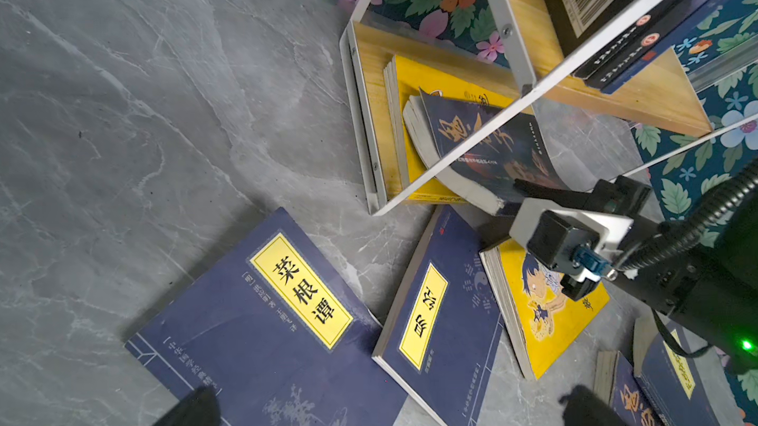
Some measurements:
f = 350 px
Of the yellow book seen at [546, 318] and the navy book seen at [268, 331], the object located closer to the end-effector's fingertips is the navy book.
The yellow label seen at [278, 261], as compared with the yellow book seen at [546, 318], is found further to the left in the image.
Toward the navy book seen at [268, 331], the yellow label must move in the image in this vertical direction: down.
